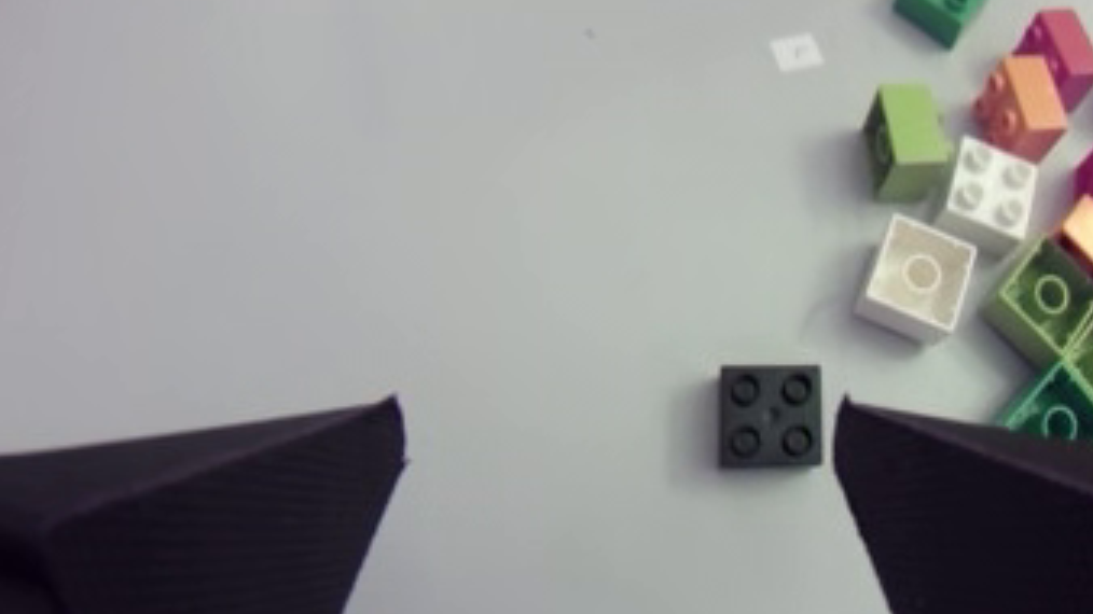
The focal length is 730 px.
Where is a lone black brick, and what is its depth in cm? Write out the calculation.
Pixel: (768, 415)
Edges: (769, 366), (769, 466)
Apparent span = 466 - 366 = 100 px
Real span ≈ 3.1 cm
Depth = focal length · real span / apparent span = 730 · 3.1 / 100 = 22.6 cm
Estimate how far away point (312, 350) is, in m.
0.254
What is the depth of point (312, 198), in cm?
27.8
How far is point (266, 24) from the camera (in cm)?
31.7
